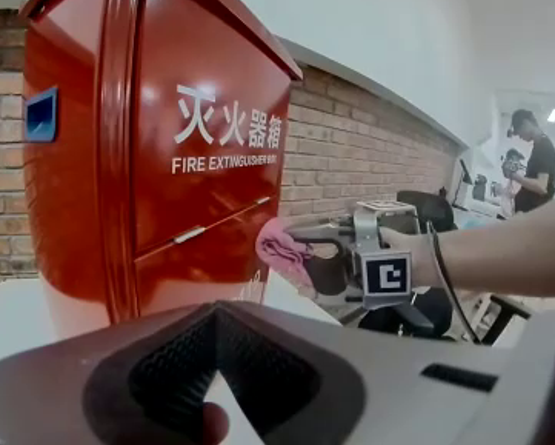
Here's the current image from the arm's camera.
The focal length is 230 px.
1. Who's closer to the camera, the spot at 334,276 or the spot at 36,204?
The spot at 36,204 is nearer.
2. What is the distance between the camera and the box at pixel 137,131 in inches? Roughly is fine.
It's about 4 inches away.
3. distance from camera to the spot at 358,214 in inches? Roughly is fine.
I'd say 12 inches.
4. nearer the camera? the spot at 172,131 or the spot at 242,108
The spot at 172,131 sits closer.
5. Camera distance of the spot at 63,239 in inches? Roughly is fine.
5 inches or so.
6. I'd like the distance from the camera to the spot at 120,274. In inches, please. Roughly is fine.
Close to 5 inches.
